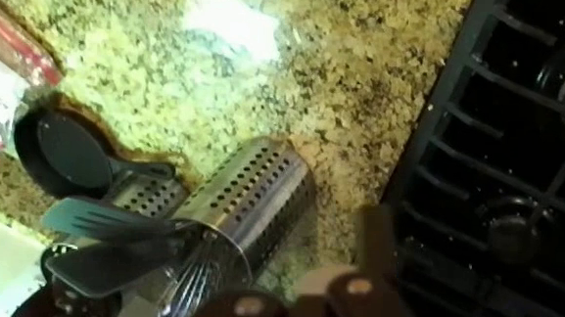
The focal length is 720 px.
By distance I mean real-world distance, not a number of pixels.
Question: distance from the spot at [62, 266] to the spot at [22, 116]?
Answer: That's roughly 32.8 cm.

Question: Hey, which is nearer the camera, the spot at [493, 246] or the spot at [22, 116]?
Answer: That would be the spot at [493, 246].

Question: Tell me the distance between the spot at [493, 246] and the spot at [259, 213].
Answer: It's about 27.8 cm.

Question: For this image, determine the depth of the spot at [258, 134].
Answer: 91.6 cm from the camera.

